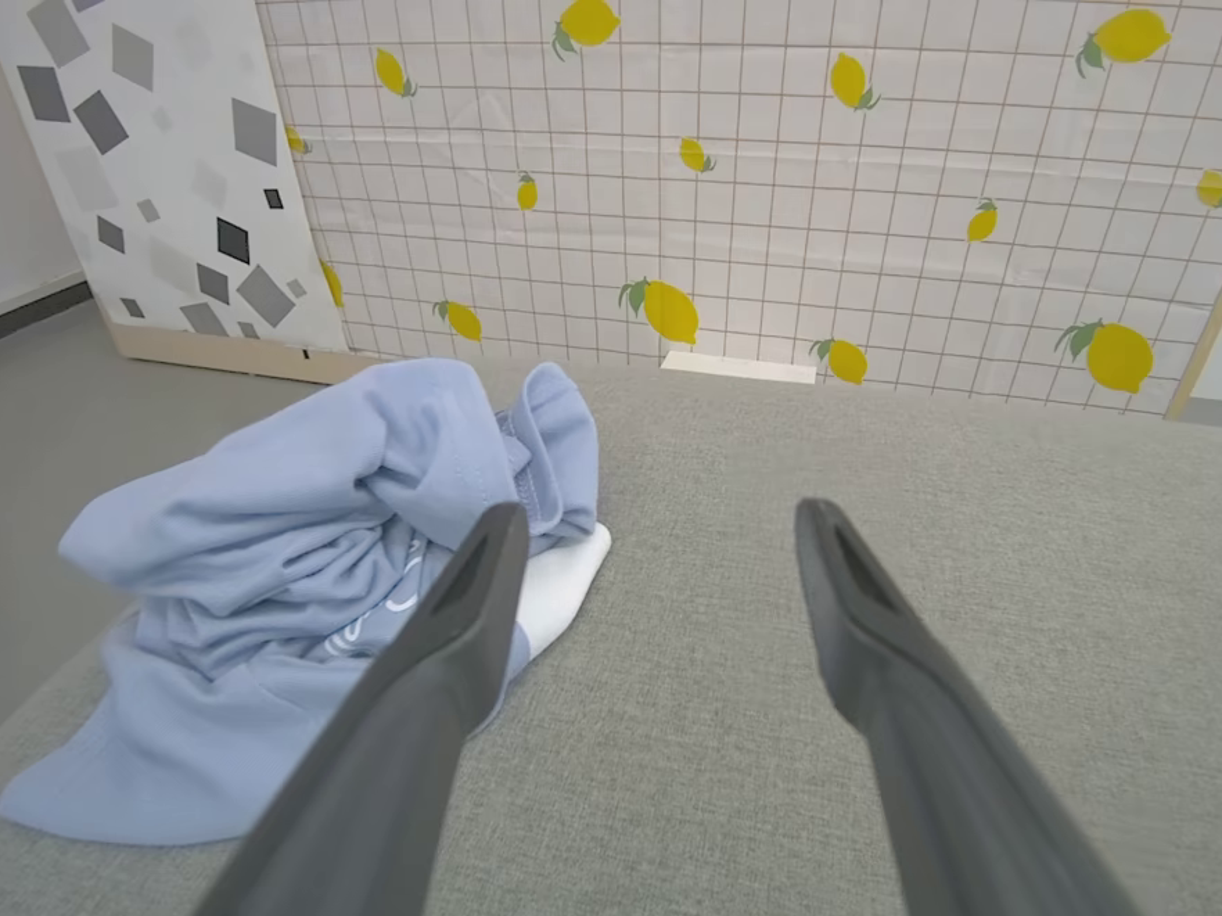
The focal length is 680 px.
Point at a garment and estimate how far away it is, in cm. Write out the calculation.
Pixel: (277, 545)
Edge pixels: (5, 789), (560, 372)
Size in the image = √((560 - 5)² + (789 - 372)²) = 694 px
Physical size ≈ 25.7 cm
Distance = focal length × physical size / size in the image = 680 × 25.7 / 694 = 25.2 cm
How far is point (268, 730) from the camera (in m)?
0.219
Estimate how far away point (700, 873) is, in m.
0.199
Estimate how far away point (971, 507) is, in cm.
33.1
